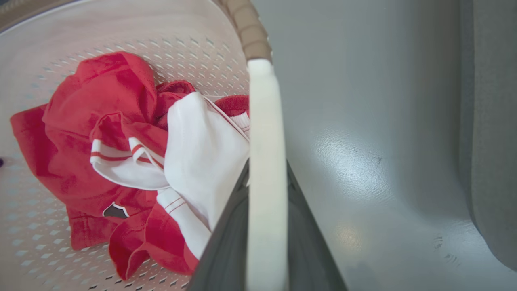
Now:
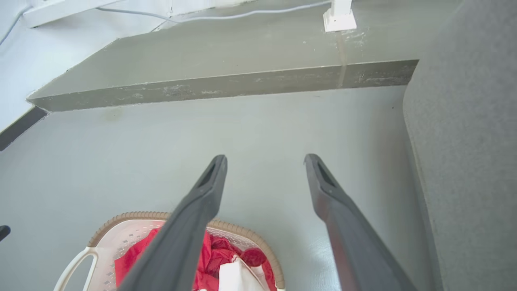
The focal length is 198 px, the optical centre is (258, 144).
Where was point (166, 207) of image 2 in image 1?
hidden
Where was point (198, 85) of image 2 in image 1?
out of view
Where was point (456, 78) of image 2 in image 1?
out of view
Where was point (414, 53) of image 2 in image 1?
out of view
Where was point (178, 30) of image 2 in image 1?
out of view
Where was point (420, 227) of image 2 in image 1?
out of view
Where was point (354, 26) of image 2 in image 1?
out of view
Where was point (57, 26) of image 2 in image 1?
out of view
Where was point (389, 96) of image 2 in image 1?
out of view
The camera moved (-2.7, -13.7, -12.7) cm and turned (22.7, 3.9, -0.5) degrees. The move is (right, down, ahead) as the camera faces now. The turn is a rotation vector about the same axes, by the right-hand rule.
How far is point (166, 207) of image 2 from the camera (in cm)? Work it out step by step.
Match in image 1: hidden, so can't triangulate
Depth ≈ 42.2 cm
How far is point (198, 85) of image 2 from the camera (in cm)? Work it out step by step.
Match in image 1: out of view, so can't triangulate
Depth ≈ 51.0 cm
